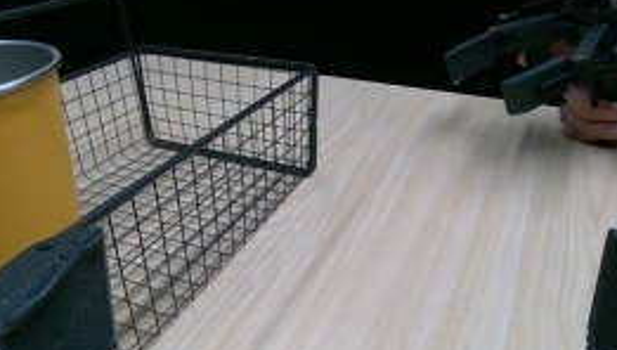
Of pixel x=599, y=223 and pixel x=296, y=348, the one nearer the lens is pixel x=296, y=348.
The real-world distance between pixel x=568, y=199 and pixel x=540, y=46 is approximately 12.7 cm.
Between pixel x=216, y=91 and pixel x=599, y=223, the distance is 37.2 cm.
